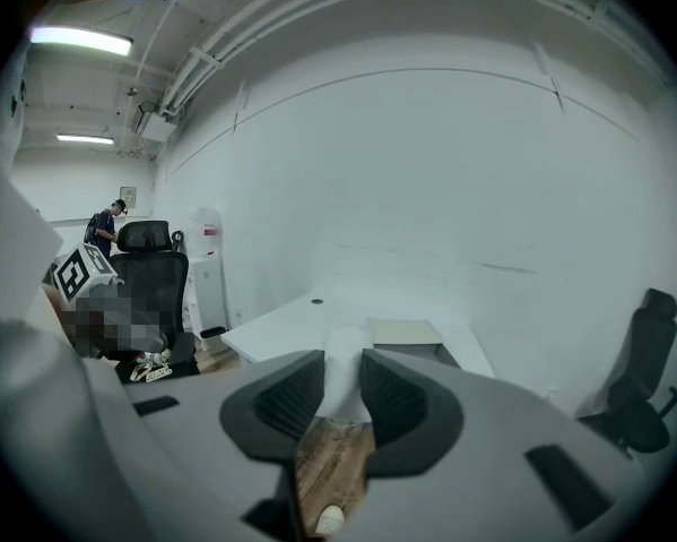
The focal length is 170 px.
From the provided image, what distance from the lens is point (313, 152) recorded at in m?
0.879

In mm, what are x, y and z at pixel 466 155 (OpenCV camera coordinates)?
(581, -526, 571)

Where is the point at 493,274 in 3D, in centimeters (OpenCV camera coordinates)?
(70.1, 1.9, 61.0)

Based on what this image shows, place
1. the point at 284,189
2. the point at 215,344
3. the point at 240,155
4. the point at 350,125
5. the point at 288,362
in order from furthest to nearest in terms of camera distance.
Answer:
the point at 215,344
the point at 240,155
the point at 284,189
the point at 350,125
the point at 288,362

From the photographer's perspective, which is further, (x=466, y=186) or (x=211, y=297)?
(x=211, y=297)

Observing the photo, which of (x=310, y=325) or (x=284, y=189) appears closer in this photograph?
(x=310, y=325)

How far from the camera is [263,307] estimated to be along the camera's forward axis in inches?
49.33

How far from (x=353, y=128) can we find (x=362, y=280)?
834mm

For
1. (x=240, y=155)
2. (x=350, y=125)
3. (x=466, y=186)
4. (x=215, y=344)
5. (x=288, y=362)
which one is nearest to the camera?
(x=288, y=362)

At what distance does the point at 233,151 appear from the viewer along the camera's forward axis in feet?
3.872

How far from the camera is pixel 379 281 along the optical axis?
84.7 centimetres

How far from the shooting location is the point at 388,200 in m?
0.764

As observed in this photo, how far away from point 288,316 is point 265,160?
1086mm

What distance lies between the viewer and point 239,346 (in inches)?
18.86

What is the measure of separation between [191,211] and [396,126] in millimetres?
1616

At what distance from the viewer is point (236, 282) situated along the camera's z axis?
136.2 cm

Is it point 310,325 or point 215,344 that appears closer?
point 310,325

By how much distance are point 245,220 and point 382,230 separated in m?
1.030

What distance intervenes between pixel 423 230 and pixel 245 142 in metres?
1.499

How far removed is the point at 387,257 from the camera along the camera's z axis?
812 millimetres

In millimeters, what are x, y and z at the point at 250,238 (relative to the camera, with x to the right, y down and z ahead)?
(-670, -246, 1202)

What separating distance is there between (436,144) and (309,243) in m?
0.851

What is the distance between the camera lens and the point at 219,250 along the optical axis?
55.22 inches
